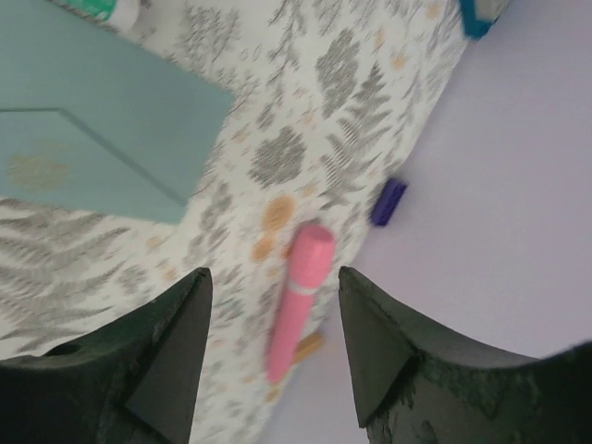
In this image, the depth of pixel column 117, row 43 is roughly 8.9 in.
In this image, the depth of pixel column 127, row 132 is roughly 10.0 in.
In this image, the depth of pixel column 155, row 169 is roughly 11.0 in.
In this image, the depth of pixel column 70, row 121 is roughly 8.9 in.
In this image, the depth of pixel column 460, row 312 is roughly 18.2 in.
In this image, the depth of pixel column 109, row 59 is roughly 8.9 in.
